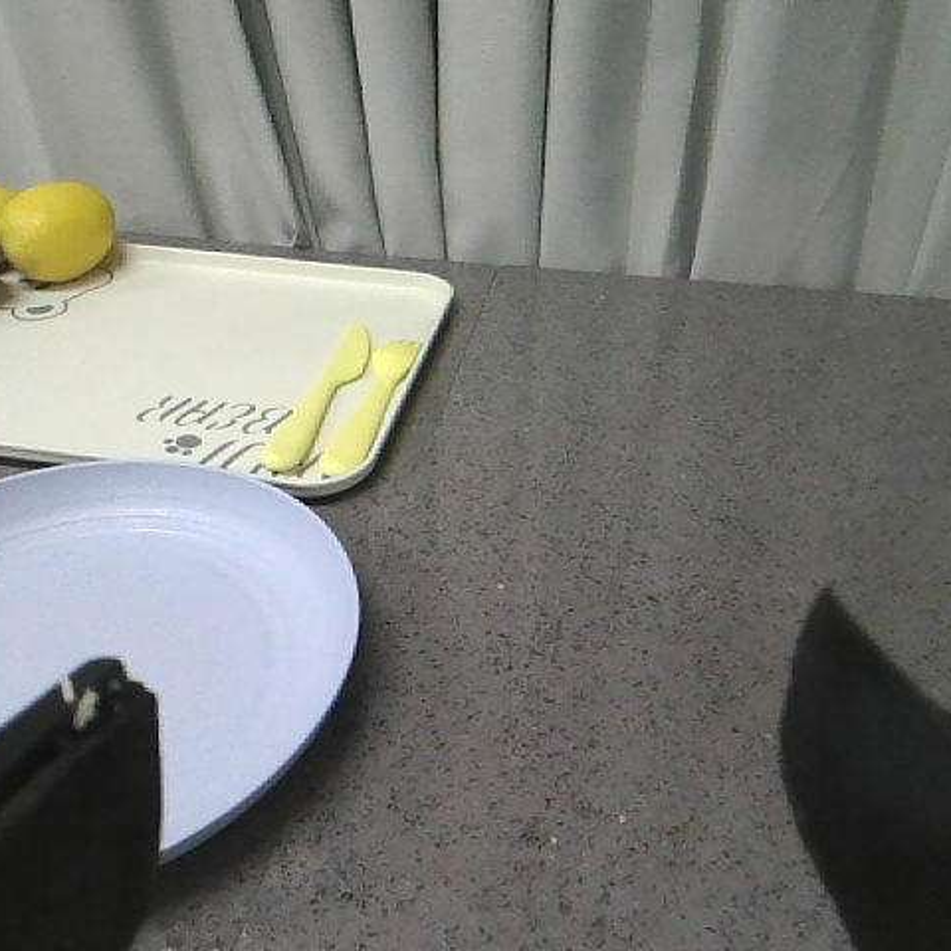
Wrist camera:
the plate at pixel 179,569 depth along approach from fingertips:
0.293 m
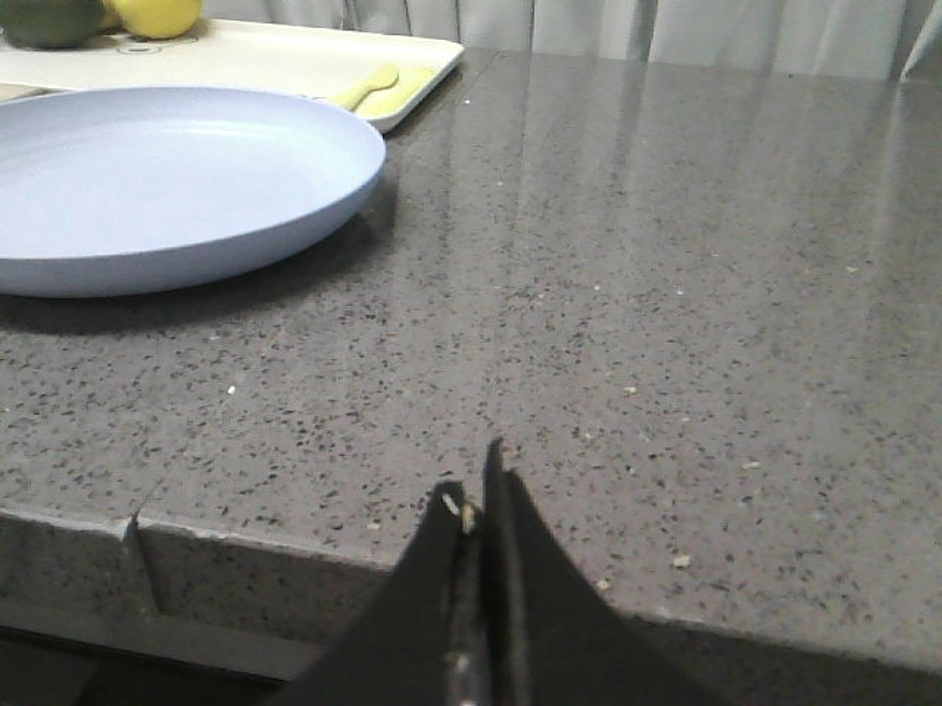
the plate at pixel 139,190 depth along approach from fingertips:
0.269 m
